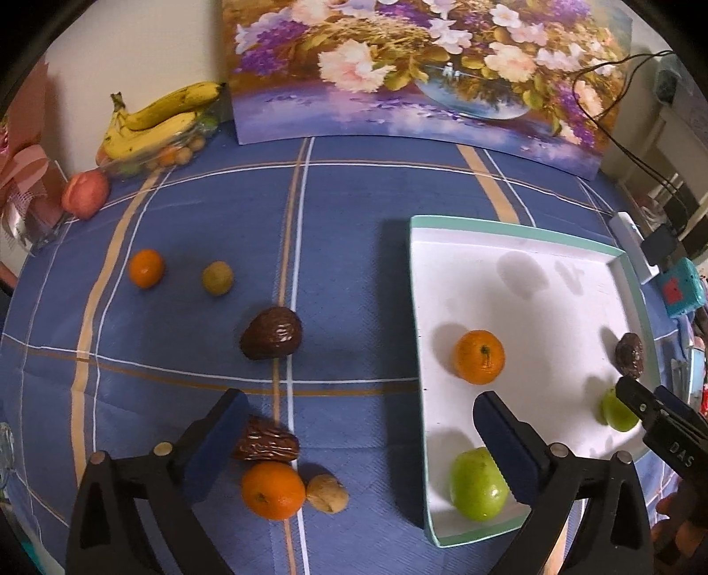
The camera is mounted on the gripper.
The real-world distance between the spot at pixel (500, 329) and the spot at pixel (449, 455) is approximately 10 cm.
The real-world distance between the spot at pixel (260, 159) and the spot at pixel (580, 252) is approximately 38 cm.
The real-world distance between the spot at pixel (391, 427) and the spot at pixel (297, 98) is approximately 35 cm.
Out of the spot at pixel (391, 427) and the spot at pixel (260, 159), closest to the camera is the spot at pixel (391, 427).
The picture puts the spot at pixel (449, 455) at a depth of 16 cm.
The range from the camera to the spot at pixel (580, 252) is 22 cm.
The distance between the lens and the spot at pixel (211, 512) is 13 cm.
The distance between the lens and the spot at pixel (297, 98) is 25 cm.
